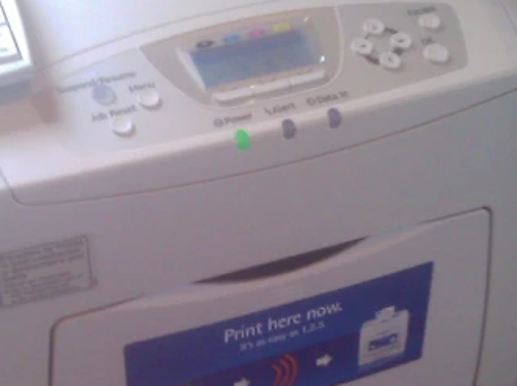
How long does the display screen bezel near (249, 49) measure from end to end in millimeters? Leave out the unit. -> 92
